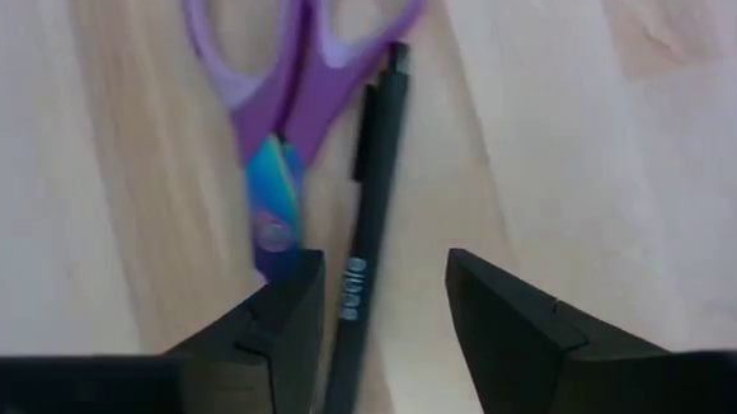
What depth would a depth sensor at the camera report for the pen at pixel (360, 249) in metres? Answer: The pen at pixel (360, 249) sits 0.121 m from the camera.
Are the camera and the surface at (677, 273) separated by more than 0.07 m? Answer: yep
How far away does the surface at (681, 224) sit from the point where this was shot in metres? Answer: In camera coordinates, the surface at (681, 224) has a depth of 0.121 m.
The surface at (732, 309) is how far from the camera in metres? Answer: The depth at the surface at (732, 309) is 0.120 m.
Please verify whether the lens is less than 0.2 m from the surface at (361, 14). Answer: yep
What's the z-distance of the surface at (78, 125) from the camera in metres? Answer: The distance from the camera to the surface at (78, 125) is 0.136 m.
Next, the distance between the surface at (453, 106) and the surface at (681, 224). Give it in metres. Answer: The vector from the surface at (453, 106) to the surface at (681, 224) has a length of 0.074 m.
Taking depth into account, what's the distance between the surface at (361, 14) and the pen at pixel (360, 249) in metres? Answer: The surface at (361, 14) and the pen at pixel (360, 249) sit about 0.073 m from each other.
